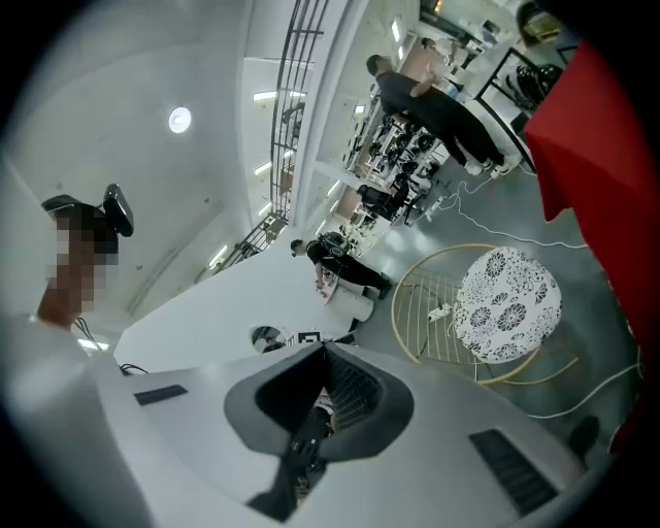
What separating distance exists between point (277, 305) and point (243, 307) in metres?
0.57

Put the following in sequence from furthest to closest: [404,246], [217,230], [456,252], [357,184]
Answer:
[217,230] → [357,184] → [404,246] → [456,252]

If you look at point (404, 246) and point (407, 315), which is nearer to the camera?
point (407, 315)

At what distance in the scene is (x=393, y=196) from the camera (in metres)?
2.71

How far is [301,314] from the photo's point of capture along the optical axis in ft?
8.24

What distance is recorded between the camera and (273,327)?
2306 millimetres

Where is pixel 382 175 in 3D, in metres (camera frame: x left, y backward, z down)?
(-1.235, -3.028, -2.002)

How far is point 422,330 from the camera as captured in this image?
1199mm

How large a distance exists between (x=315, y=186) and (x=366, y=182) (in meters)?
1.51

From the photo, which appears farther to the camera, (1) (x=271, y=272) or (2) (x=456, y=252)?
(1) (x=271, y=272)

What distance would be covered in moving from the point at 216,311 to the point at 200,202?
3644 mm

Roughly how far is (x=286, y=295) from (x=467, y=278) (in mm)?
2503

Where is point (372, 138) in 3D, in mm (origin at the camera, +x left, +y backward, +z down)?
(-970, -2611, -2648)

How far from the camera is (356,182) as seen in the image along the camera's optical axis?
10.353 ft

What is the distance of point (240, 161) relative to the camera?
376.1 cm

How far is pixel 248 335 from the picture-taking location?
2.15 meters

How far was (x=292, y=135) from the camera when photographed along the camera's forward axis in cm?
300.8

